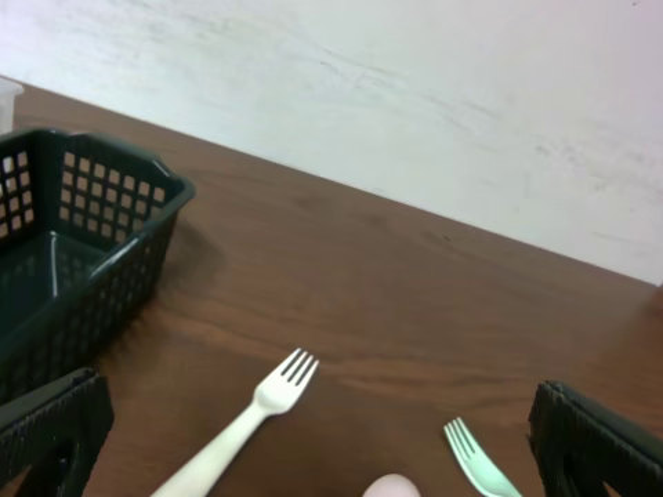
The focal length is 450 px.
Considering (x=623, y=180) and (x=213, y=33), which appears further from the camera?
(x=623, y=180)

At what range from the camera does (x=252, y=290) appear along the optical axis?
0.375m

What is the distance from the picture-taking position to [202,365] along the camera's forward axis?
11.71 inches

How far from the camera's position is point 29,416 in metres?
0.074

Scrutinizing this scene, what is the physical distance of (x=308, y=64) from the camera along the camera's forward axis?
1.731ft

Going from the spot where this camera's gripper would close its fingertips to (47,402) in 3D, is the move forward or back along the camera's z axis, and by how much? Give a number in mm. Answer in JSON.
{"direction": "back", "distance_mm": 17}

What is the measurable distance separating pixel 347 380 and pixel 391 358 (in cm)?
5.1

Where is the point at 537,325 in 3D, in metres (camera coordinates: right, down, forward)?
(0.216, 0.080, 0.475)

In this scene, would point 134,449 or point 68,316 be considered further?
point 134,449

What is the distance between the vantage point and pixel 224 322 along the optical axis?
13.21 inches

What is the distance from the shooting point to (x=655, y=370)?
0.475 metres

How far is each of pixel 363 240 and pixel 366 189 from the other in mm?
132

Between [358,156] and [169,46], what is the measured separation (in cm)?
26.5

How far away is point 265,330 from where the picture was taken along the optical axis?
343 millimetres

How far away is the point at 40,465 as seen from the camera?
74 millimetres

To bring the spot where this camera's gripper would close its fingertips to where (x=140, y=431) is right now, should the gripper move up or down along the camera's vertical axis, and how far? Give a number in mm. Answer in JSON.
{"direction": "down", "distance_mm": 68}

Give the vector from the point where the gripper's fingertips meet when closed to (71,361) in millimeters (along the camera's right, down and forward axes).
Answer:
(-138, 27, 143)

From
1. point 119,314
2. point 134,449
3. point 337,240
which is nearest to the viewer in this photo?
point 134,449

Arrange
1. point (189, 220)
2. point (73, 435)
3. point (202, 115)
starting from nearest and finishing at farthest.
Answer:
point (73, 435) < point (189, 220) < point (202, 115)

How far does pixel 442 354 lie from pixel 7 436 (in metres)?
0.356

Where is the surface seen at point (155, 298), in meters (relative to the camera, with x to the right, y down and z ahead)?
(-0.132, 0.038, 0.332)

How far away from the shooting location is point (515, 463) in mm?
316

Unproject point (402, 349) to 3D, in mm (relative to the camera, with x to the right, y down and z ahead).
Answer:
(59, 84, 375)

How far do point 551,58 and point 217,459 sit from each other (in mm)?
539

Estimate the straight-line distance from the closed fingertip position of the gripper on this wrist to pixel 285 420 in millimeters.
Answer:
206

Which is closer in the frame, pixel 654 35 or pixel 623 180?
pixel 654 35

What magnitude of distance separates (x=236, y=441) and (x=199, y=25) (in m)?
0.452
